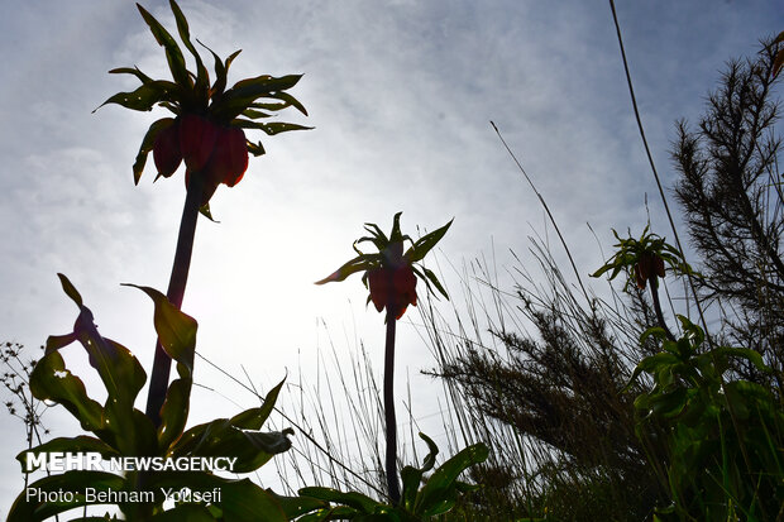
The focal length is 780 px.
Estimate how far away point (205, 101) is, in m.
0.88
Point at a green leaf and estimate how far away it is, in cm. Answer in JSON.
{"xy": [233, 444], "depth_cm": 69.0}
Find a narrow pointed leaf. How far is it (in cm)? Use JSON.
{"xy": [172, 327], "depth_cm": 68.4}
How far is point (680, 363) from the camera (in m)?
0.98
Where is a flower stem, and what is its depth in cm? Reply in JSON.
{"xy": [175, 293], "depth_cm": 71.6}
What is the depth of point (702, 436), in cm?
89.9
